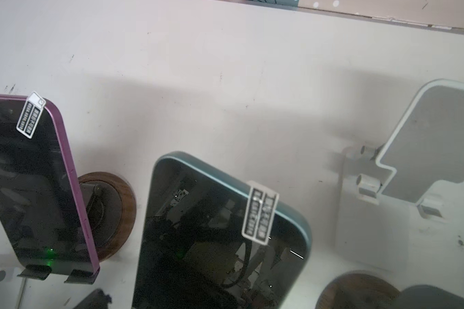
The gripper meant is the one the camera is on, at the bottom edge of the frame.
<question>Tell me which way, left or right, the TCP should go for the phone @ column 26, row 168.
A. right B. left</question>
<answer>B</answer>
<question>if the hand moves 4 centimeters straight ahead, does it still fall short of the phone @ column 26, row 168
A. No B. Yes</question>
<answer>B</answer>
